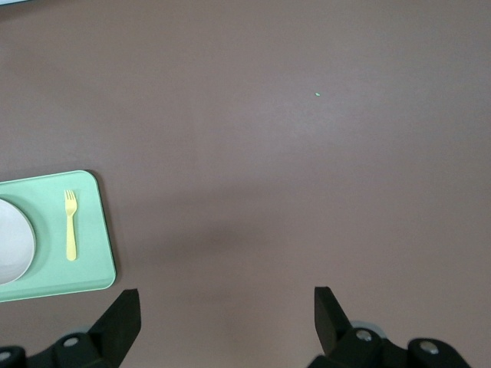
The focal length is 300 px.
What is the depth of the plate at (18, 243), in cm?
66.9
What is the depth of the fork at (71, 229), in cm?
66.9
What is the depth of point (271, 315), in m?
0.650
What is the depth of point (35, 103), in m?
0.616
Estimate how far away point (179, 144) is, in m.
0.611
